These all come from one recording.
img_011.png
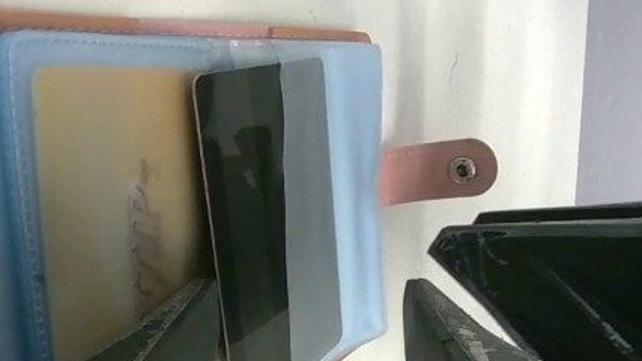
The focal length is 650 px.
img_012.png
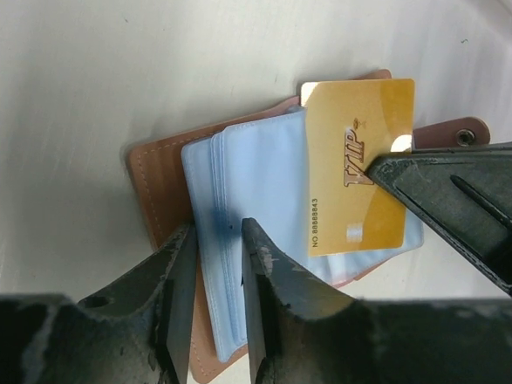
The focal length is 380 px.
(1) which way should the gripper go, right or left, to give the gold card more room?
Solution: left
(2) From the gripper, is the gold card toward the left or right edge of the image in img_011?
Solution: left
